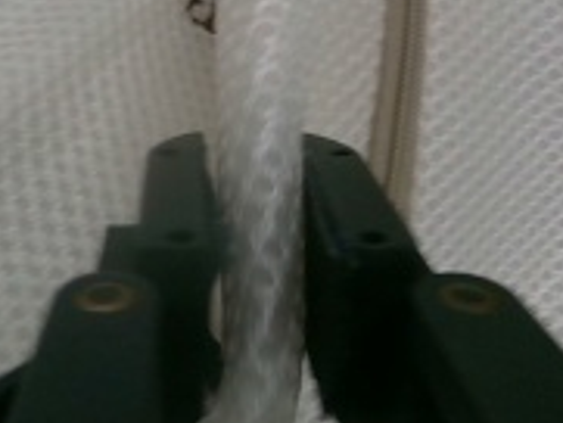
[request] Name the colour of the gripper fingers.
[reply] Black
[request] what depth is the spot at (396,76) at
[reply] roughly 14.5 cm
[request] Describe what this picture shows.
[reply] Two dark gripper fingers are closed around a raised fold of whitish mesh fabric, with more of the fabric and a beige strip behind it.
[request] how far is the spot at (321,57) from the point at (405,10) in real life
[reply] roughly 2.5 cm
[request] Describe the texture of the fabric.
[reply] A mesh of small, repeating holes
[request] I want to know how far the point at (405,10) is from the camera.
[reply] roughly 14.7 cm
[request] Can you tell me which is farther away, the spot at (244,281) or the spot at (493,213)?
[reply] the spot at (493,213)
